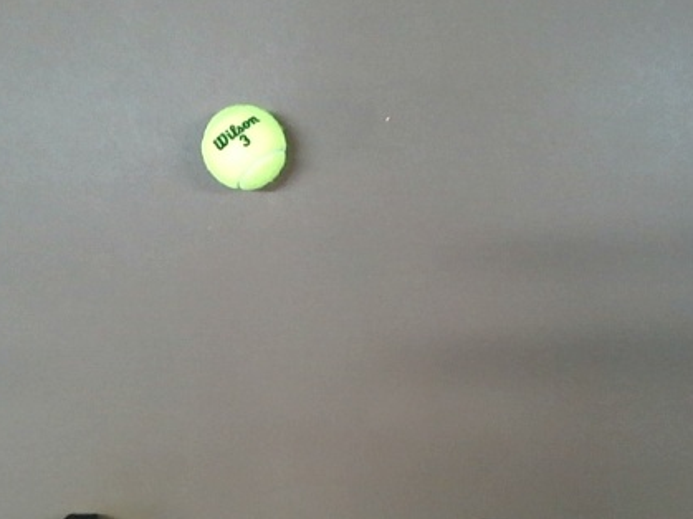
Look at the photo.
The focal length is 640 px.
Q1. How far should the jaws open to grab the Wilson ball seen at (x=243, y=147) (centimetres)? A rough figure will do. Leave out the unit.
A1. 7

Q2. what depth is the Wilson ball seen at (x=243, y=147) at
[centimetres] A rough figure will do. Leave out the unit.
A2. 50

